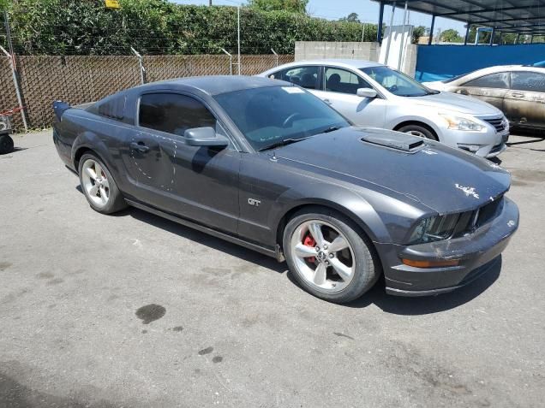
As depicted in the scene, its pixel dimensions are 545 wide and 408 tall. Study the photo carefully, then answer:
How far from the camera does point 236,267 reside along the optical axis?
385 centimetres

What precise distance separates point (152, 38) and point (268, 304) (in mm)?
12940

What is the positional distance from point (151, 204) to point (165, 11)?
41.0 ft

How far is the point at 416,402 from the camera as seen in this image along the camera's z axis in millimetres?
2382

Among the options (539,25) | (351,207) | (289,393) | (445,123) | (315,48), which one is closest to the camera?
(289,393)

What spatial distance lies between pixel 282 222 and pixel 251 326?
804 millimetres

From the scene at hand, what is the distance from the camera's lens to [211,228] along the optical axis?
3.88 meters

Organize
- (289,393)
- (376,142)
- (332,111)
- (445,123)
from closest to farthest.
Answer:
1. (289,393)
2. (376,142)
3. (332,111)
4. (445,123)

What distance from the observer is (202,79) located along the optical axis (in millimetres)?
4331

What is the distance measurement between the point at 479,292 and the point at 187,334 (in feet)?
7.24

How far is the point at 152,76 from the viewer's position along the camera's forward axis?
12236 mm

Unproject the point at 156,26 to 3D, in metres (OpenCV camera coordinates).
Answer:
(-3.68, -5.62, 14.19)

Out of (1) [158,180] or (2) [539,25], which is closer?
(1) [158,180]

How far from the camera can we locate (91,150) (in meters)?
4.79

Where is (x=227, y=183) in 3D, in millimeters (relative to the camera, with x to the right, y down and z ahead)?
(-361, -165, 3589)

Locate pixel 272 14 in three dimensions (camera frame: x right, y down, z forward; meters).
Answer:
(-0.02, -7.66, 18.10)

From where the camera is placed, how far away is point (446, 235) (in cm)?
295

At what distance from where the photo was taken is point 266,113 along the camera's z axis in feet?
12.9

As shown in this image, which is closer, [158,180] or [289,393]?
[289,393]

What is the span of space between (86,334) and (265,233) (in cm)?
143

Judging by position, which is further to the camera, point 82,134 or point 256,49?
point 256,49

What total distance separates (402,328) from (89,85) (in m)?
10.3

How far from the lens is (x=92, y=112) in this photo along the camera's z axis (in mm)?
4911
